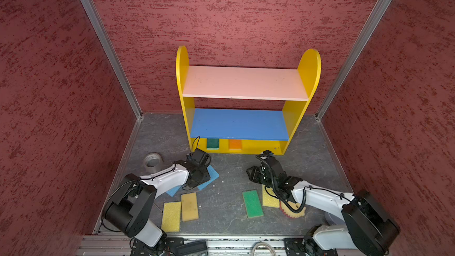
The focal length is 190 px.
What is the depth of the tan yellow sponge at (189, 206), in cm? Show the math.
True size ≈ 11.6 cm
Opposite edges: (188, 193), (190, 220)
Size in the image = sqrt((190 - 188)^2 + (220 - 193)^2) = 27 px
Depth = focal length * true size / size in the image = 190 * 11.6 / 27 = 81.6 cm
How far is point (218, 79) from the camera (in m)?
0.801
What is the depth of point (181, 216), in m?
0.817
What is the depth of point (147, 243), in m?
0.608
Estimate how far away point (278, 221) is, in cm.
82.5
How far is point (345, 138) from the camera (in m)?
1.029
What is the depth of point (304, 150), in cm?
106.6
